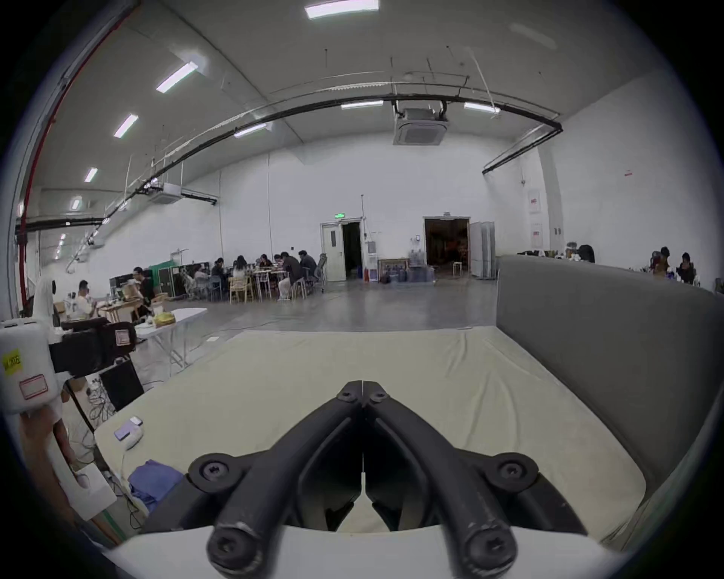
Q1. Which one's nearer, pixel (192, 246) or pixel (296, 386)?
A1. pixel (296, 386)

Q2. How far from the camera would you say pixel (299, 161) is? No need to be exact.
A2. 6.7 meters

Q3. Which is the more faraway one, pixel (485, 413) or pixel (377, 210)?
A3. pixel (377, 210)

